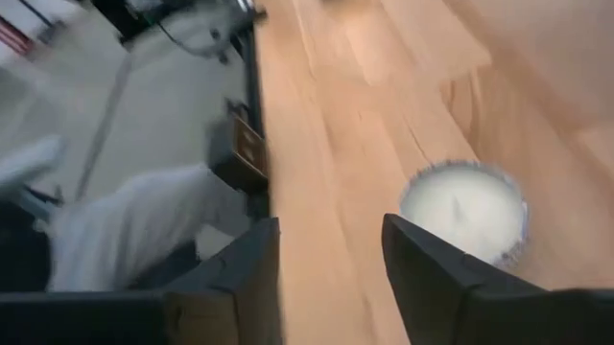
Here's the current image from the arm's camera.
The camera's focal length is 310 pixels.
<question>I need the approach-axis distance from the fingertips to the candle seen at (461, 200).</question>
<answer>I'd say 1.5 in.</answer>
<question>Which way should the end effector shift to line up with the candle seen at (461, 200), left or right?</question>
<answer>That's right.</answer>
